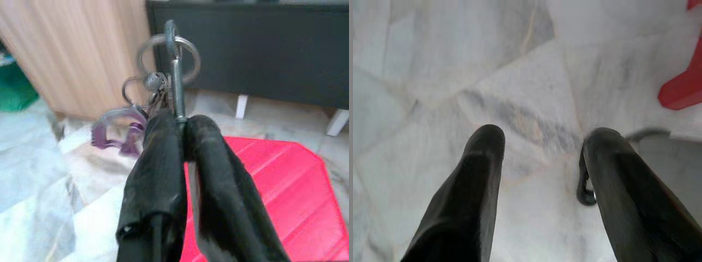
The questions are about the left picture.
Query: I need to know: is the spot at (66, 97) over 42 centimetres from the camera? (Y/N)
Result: Y
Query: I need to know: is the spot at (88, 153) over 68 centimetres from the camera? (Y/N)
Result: Y
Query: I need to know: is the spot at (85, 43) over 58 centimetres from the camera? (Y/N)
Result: Y
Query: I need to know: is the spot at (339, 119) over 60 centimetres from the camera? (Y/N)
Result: Y
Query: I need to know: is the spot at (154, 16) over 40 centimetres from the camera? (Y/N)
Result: Y
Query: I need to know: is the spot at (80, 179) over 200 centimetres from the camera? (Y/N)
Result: N
